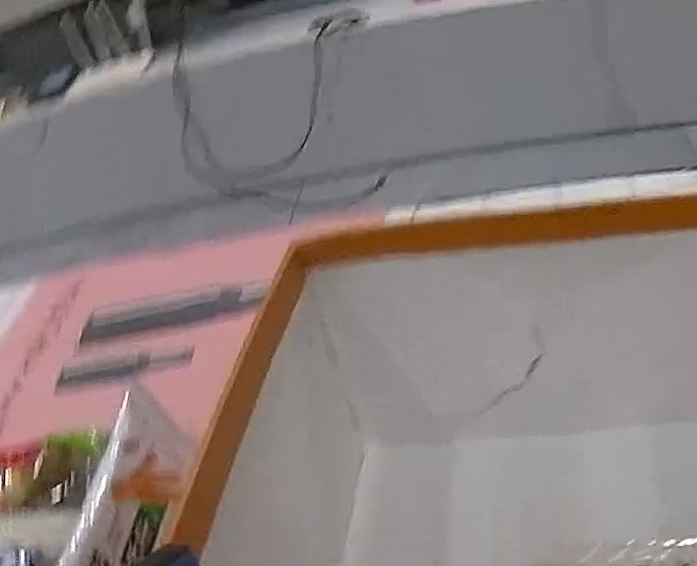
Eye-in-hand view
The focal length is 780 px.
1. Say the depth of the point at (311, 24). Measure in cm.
Roughly 153.2 centimeters.
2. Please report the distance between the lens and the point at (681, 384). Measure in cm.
Around 29.8 centimeters.
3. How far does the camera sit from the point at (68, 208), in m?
Roughly 1.691 meters.
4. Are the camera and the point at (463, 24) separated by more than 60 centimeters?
yes
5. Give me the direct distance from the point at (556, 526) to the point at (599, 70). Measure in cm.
Looks like 129.8 centimeters.
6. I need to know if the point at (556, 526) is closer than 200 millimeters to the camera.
no
